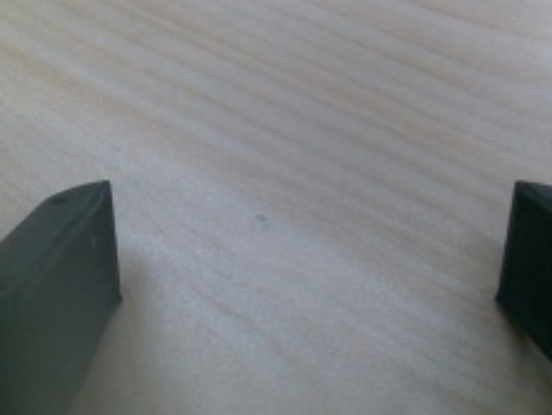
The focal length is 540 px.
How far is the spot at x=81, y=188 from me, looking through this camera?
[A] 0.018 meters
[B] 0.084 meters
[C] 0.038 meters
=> B
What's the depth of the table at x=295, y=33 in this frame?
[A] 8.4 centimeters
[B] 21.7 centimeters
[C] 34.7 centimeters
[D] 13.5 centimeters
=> D
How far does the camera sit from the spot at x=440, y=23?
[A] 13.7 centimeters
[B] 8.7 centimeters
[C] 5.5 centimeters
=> A
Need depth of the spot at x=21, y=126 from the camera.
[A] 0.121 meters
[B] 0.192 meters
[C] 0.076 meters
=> A
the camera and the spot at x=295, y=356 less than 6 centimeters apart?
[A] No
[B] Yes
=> A
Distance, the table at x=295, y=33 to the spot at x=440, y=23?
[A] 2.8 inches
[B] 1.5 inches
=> B
